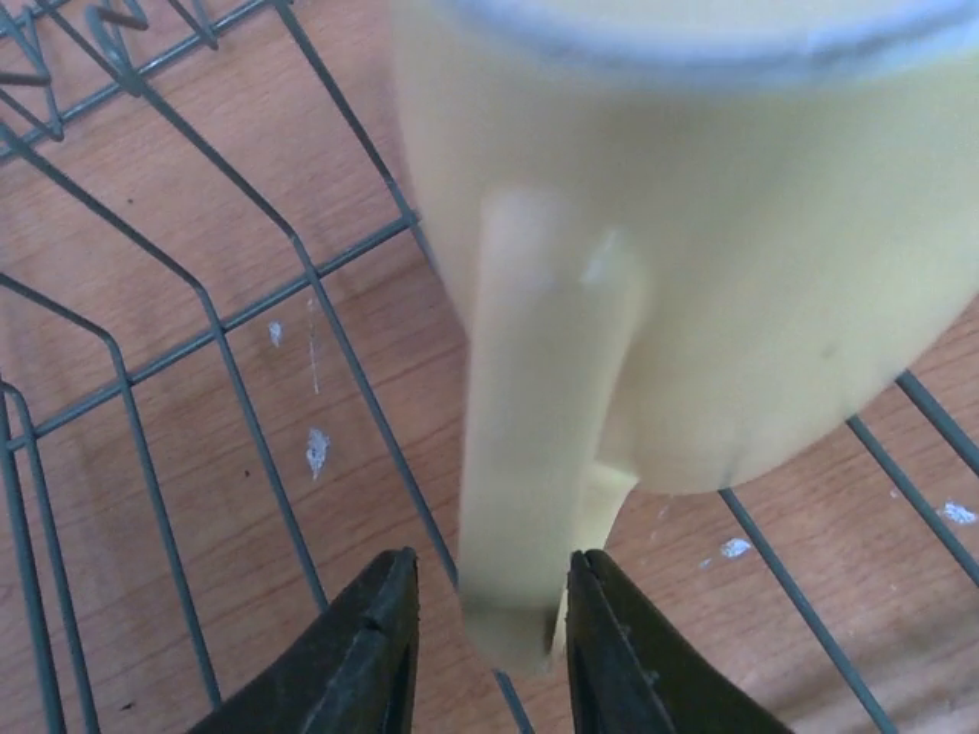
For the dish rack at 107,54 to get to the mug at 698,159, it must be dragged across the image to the right.
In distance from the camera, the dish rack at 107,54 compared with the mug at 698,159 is farther.
